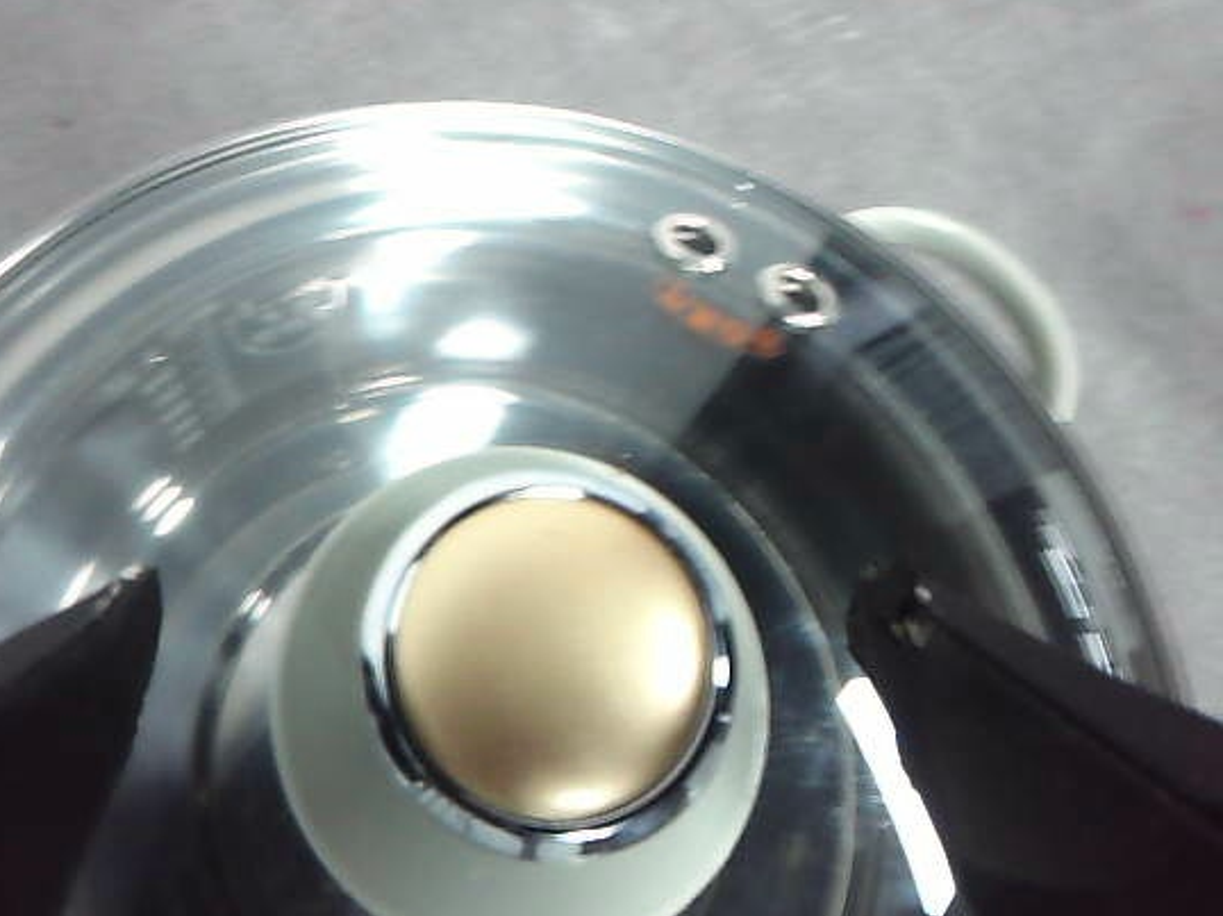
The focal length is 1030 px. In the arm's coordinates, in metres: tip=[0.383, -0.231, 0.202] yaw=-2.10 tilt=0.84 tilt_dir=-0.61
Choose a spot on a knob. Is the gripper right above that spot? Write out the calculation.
Knob: pixel (548, 696)
Where the gripper would land: (511, 598)
Gap right in the image ≈ 0.004 m
Gap up in the image ≈ -0.011 m
Image right, in the arm's axes = (cos(yaw), sin(yaw)) = (cos(-2.10), sin(-2.10)) = (-0.505, -0.863)
Image up, in the arm's axes = (-sin(yaw), cos(yaw)) = (0.863, -0.505)
Move = gap right × image right + gap up × image up = 0.004 × (-0.505, -0.863) + (-0.011) × (0.863, -0.505) = (-0.012, 0.002) m
Target = tip + move = (0.383, -0.231) + (-0.012, 0.002) = (0.371, -0.229) m
Distance to move = √((-0.012)² + 0.002²) = 0.012 m
Lined up (within 0.02 m)? 0.012 < 0.02, so yes
